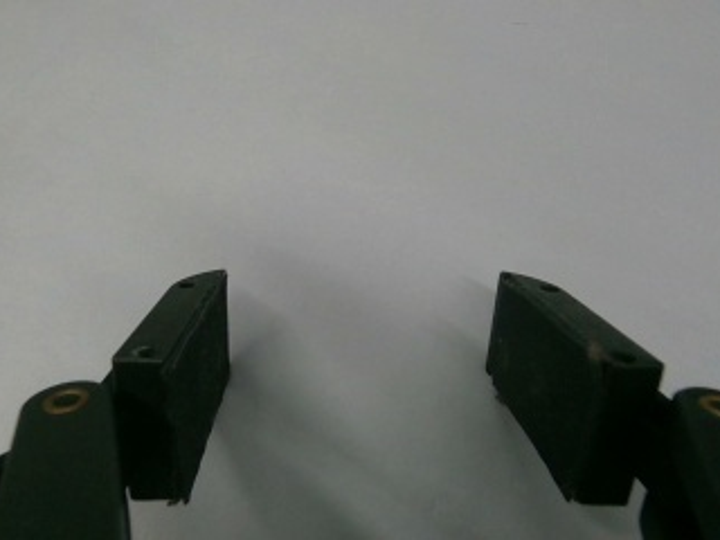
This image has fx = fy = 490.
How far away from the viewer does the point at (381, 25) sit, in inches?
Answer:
6.8
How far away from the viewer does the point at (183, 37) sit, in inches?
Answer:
6.5
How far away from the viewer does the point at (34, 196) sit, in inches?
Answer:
4.9
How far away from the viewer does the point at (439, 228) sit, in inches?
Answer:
5.1
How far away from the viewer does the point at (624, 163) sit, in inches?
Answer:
5.7
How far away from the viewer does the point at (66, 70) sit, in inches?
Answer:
6.0
